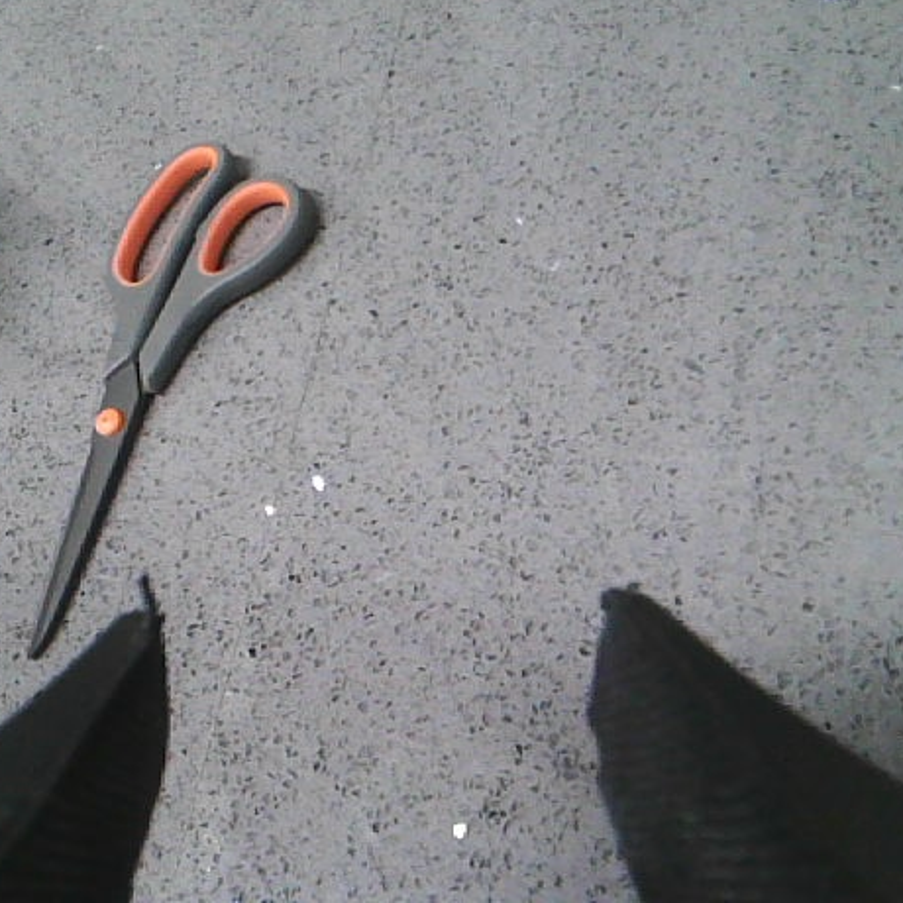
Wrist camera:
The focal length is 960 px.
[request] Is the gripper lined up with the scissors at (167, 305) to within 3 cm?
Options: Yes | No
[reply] No
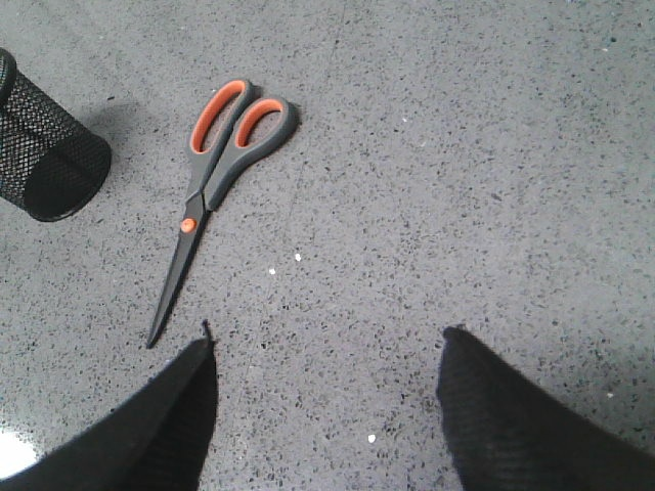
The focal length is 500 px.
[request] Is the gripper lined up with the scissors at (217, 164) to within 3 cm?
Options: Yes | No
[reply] No
